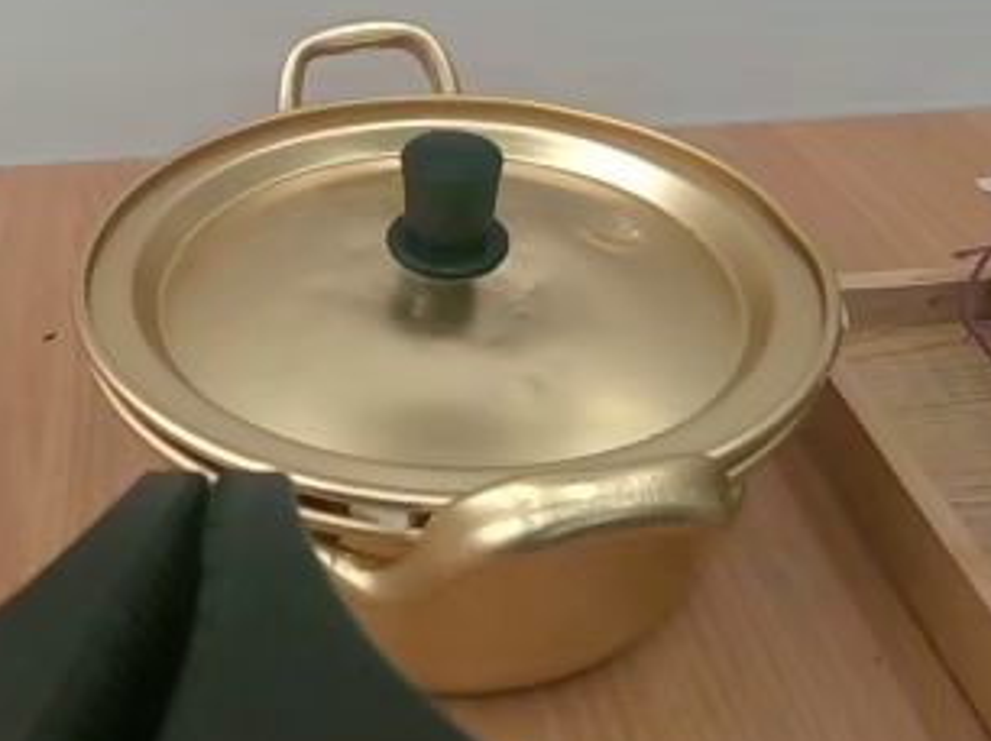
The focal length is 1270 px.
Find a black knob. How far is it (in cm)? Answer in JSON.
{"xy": [445, 241], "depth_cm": 27.8}
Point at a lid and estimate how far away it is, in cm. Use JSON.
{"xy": [351, 299], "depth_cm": 27.3}
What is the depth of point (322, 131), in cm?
34.7
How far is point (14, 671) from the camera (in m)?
0.078
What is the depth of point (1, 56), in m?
0.463
